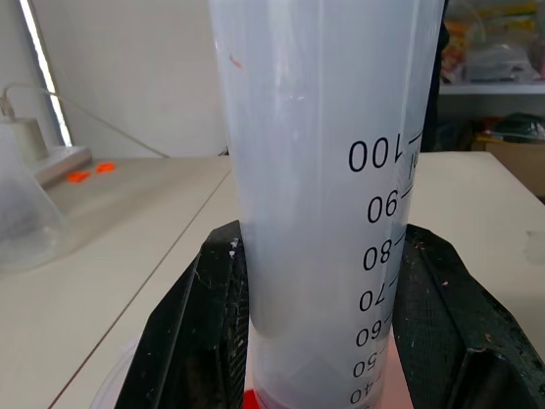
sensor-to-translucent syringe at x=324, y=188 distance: 6.6 centimeters
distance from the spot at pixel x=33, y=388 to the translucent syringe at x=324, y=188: 27.0 centimeters
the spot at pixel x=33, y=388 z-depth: 24.7 centimeters
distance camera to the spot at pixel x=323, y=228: 6.9 centimeters
